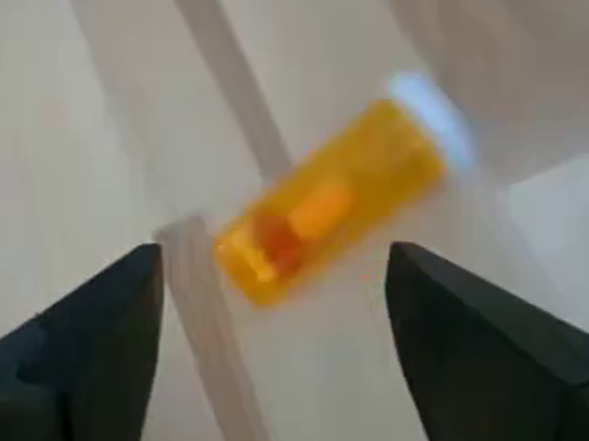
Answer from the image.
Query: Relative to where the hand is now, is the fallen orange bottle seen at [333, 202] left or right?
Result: right
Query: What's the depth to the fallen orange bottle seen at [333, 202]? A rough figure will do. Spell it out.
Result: fifteen centimetres
